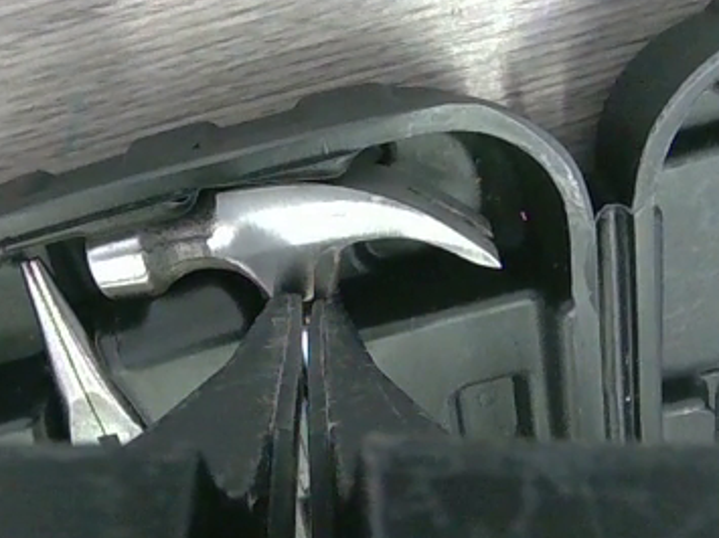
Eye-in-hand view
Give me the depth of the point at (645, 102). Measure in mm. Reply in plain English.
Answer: From the look of it, the point at (645, 102) is 145 millimetres from the camera.
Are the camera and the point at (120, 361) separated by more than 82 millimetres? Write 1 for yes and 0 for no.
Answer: 1
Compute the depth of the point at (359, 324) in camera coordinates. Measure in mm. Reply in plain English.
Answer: From the viewpoint of this photo, the point at (359, 324) is 162 millimetres away.
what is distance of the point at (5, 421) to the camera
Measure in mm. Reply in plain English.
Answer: The camera sees the point at (5, 421) at a depth of 158 millimetres.
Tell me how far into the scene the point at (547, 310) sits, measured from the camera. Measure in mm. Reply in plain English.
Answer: In camera coordinates, the point at (547, 310) has a depth of 156 millimetres.
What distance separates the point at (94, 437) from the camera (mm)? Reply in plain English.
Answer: The camera sees the point at (94, 437) at a depth of 162 millimetres.
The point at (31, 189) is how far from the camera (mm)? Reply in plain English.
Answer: From the viewpoint of this photo, the point at (31, 189) is 140 millimetres away.
